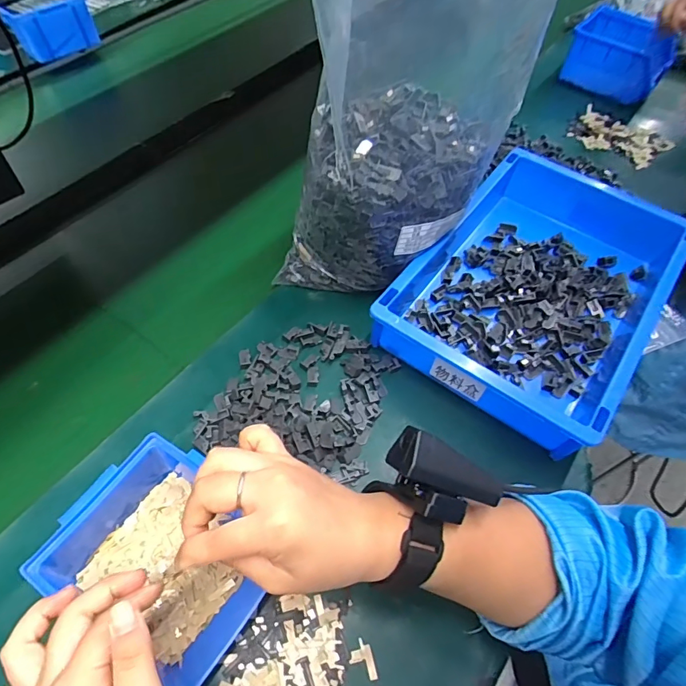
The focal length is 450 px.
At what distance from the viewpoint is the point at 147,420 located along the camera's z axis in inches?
15.44

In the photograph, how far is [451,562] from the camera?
28.4 cm

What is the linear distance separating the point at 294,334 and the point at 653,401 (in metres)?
0.585

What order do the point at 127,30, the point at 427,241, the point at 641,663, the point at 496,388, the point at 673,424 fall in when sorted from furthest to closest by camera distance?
1. the point at 127,30
2. the point at 673,424
3. the point at 427,241
4. the point at 496,388
5. the point at 641,663

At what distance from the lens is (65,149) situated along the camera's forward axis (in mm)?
824

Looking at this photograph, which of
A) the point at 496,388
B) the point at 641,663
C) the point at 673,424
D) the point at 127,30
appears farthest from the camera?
the point at 127,30

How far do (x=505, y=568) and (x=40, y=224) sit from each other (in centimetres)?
63.4

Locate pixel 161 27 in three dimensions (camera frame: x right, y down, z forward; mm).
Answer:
(-337, -576, 862)

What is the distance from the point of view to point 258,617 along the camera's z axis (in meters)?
0.314

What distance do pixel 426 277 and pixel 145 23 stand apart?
0.779m

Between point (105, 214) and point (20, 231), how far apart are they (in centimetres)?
11.4

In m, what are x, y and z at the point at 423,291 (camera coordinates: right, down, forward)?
(0.085, -0.053, 0.495)

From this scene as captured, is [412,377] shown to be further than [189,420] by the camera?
Yes

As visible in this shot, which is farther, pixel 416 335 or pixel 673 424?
pixel 673 424

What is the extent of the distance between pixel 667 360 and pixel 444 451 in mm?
562

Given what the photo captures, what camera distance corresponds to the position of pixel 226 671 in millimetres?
294

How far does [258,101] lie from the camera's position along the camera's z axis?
2.481 feet

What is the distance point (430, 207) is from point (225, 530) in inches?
12.10

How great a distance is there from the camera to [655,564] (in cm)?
27.3

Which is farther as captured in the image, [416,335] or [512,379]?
[512,379]

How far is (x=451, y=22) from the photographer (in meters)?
0.429

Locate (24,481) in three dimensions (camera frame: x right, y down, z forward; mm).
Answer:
(-278, 121, 368)

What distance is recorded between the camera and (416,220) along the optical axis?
413 millimetres
